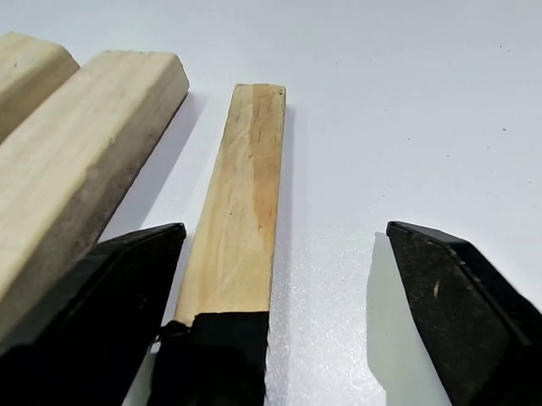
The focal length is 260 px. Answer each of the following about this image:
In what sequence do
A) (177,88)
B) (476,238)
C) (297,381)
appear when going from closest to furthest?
(297,381) < (476,238) < (177,88)

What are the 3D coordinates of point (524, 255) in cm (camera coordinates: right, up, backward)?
(9.2, -1.5, -9.7)

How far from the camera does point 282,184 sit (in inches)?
4.55

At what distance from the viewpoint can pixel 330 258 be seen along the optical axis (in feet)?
0.32

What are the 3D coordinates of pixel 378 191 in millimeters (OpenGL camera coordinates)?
(42, 11, -113)

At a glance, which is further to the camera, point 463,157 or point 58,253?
point 463,157

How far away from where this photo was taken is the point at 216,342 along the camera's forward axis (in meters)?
0.06

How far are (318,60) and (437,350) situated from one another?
164 mm

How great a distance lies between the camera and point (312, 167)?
120 mm

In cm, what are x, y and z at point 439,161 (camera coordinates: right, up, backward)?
(7.4, 2.5, -12.2)

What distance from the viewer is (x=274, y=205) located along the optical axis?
90 mm

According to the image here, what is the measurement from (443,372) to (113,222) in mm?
119

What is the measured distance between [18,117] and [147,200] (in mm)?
65

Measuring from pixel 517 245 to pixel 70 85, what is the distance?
0.20m

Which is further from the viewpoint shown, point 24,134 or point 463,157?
point 463,157

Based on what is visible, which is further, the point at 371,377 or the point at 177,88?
the point at 177,88

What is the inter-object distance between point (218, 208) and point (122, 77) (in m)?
0.08

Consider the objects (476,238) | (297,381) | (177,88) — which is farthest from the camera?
(177,88)

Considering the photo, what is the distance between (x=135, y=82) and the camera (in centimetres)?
11.4

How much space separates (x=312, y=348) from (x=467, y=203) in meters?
0.09

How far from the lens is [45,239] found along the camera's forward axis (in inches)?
2.94

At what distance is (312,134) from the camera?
131 mm

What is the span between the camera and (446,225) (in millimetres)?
104
